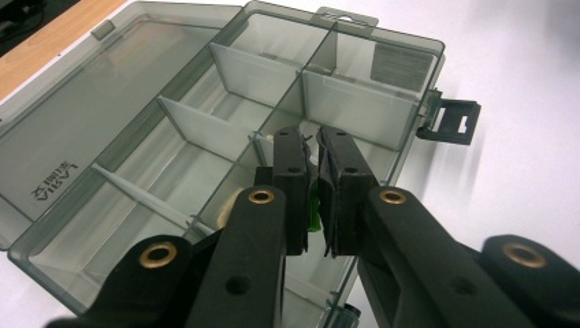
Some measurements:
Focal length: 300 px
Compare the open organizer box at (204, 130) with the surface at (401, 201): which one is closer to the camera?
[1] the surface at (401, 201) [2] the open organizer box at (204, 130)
1
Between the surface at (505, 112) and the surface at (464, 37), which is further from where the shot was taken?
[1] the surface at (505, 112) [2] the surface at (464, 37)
2
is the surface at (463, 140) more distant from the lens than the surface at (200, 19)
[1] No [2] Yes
1
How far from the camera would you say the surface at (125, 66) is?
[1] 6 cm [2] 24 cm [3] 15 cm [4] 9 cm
2
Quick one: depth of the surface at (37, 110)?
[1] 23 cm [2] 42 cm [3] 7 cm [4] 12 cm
1
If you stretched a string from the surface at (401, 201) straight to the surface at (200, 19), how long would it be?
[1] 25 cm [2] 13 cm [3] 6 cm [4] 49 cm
1
